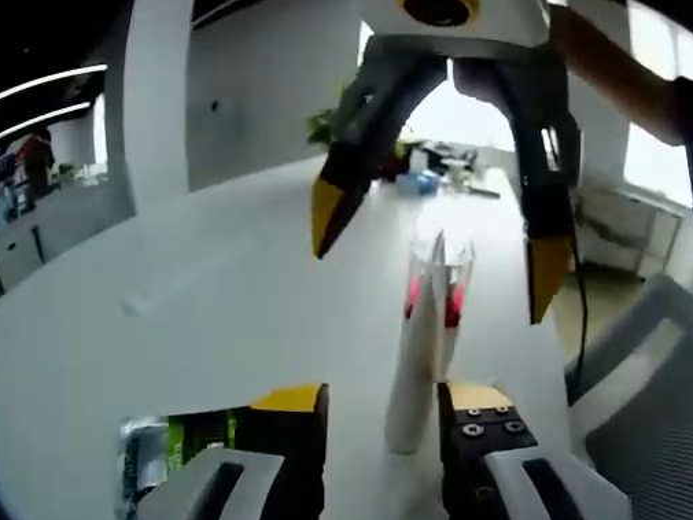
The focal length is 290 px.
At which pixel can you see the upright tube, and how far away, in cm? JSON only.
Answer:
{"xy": [423, 347], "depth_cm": 11.7}

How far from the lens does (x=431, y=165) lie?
117.0 cm

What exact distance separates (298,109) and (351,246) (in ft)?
7.59

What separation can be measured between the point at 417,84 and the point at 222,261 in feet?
1.55

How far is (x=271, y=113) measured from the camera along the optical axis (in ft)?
8.00

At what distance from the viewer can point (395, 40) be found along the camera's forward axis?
10.2 centimetres

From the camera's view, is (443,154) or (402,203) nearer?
(402,203)

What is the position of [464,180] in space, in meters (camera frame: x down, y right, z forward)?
(-0.327, 0.478, 1.088)

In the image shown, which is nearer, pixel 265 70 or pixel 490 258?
pixel 490 258

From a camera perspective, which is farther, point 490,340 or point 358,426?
point 490,340

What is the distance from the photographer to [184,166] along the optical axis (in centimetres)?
237.8

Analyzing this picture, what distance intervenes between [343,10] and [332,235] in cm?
278.4

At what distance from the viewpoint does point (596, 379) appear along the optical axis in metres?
0.21

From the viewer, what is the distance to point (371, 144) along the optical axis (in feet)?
0.46

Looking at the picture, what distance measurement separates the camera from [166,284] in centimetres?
43.4

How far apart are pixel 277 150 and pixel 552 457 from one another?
2.87 meters

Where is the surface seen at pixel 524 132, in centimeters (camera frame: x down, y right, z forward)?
(-5.6, 7.6, 10.0)

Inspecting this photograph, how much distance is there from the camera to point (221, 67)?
2.26 m
